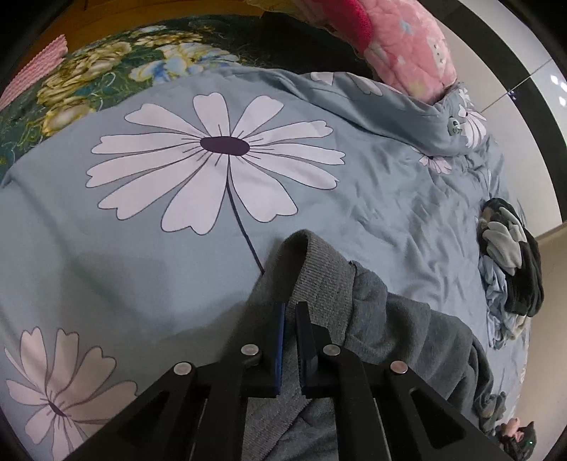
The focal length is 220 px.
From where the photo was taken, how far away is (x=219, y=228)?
0.15m

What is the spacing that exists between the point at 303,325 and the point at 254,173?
0.454 feet

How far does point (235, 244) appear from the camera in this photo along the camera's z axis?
156mm

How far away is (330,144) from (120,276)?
0.25 metres

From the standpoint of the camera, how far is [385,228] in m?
0.22

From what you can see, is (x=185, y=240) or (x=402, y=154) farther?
(x=402, y=154)

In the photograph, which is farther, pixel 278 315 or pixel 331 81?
pixel 331 81

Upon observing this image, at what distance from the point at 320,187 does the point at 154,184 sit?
0.15 metres

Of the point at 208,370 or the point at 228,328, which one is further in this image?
the point at 228,328

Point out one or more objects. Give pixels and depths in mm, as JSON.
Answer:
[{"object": "smooth blue daisy-print duvet", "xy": [142, 248], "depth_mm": 126}, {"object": "grey sweatshirt", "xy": [372, 312], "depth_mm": 141}]

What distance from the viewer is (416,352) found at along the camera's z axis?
11.6cm

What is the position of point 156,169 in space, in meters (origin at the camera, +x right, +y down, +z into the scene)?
(-0.106, -0.064, 0.145)

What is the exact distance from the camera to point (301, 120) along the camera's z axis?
8.97 inches

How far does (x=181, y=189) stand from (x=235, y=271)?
7.7cm

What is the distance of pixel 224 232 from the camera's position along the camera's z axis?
155 mm

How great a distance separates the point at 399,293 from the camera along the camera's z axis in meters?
0.20

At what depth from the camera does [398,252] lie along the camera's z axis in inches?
8.45

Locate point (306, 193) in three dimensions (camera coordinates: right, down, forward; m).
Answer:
(0.018, -0.051, 0.196)
